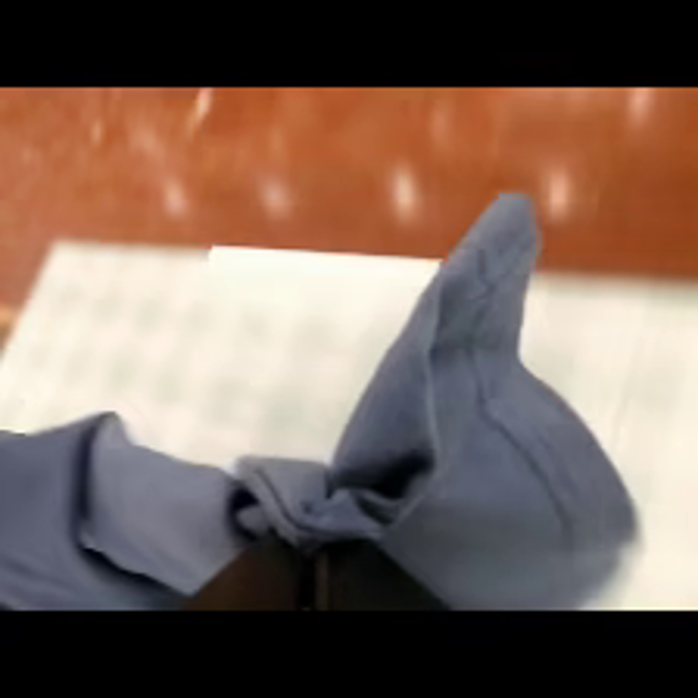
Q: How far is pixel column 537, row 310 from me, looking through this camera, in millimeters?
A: about 613 mm
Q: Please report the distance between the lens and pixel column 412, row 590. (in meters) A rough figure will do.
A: about 0.14 m
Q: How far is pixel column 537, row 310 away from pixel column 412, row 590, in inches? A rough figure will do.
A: about 20 in
